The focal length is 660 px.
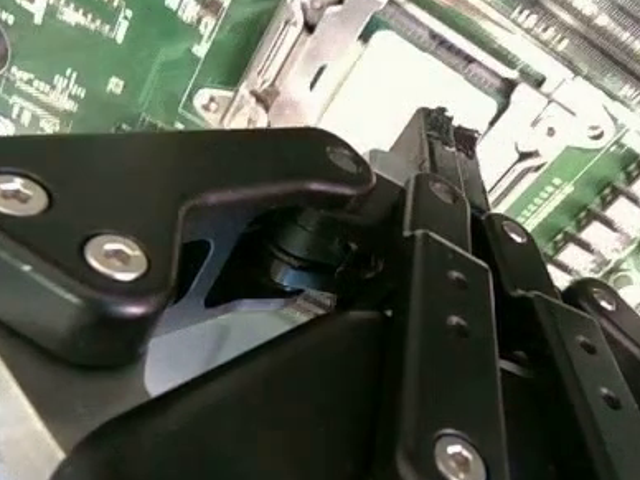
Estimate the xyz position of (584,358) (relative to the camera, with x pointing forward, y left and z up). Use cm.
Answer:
(9.3, -3.9, -1.8)

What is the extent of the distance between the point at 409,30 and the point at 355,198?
0.07 metres

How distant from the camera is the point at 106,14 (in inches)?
7.37

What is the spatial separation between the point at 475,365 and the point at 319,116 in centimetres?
11.7

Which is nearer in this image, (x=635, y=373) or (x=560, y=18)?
(x=635, y=373)

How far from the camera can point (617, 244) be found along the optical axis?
19.9cm

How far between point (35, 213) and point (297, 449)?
0.131ft

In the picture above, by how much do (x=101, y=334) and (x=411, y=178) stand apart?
72 millimetres

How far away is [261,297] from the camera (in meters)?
0.11

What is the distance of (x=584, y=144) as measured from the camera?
18.0 cm

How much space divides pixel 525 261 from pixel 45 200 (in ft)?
0.27

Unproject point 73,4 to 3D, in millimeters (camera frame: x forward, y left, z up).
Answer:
(188, 67, 64)

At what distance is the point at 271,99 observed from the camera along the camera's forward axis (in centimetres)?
18.6

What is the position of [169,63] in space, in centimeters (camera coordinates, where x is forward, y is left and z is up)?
(19.3, 4.2, 5.0)

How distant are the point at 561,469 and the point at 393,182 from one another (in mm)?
69

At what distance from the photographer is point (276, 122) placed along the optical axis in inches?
7.42

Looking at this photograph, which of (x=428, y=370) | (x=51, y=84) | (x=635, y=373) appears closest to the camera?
(x=428, y=370)

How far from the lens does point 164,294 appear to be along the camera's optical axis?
7.7 centimetres

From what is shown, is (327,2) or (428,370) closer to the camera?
(428,370)

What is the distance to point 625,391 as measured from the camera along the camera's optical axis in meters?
0.09

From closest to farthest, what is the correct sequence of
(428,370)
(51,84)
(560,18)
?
(428,370)
(560,18)
(51,84)

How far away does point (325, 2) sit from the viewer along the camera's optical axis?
0.551 ft

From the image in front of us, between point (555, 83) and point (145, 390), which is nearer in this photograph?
point (145, 390)
